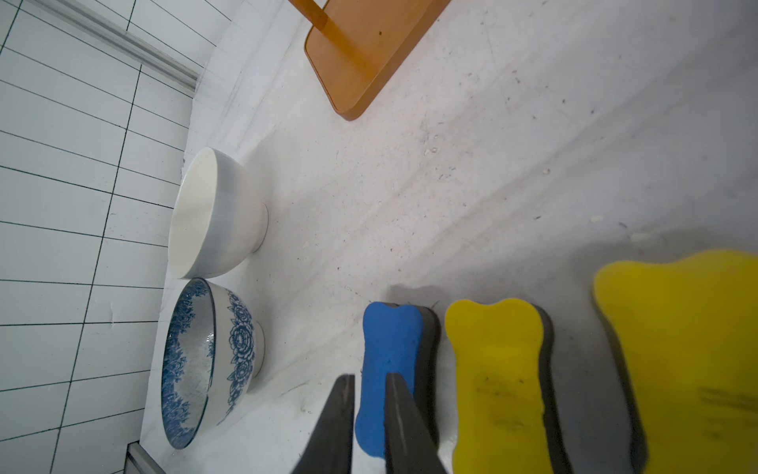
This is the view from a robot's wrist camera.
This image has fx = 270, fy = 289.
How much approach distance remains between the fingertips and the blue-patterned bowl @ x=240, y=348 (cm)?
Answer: 8.0
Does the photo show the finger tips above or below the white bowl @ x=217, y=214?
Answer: below
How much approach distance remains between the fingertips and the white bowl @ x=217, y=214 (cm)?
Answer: 13.9
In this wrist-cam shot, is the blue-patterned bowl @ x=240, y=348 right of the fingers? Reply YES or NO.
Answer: NO
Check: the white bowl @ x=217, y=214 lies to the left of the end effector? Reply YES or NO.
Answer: YES
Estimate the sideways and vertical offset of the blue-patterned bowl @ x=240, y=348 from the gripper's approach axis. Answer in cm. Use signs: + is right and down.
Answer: -9.8, 7.1
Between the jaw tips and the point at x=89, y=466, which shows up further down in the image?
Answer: the point at x=89, y=466
